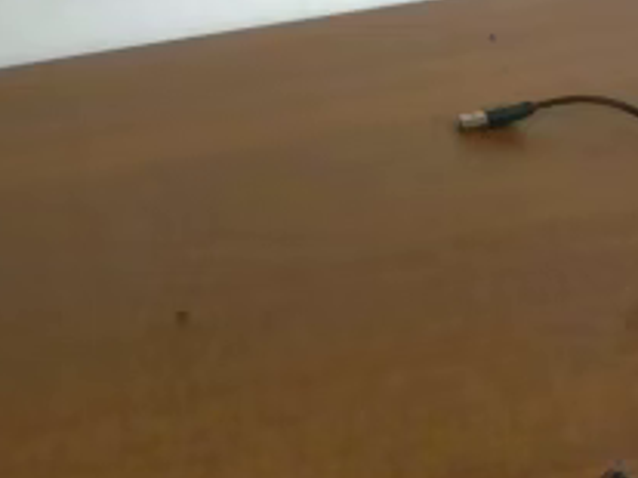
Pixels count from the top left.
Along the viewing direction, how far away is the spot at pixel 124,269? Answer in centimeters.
around 42.4 cm

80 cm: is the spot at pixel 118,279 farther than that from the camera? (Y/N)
N

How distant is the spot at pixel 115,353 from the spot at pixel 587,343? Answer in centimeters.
around 17.2 cm

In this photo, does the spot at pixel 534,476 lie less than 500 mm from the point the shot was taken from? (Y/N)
Y

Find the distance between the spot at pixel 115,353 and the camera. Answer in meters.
around 0.380 m

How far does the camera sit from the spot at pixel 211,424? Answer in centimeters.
around 34.9 cm

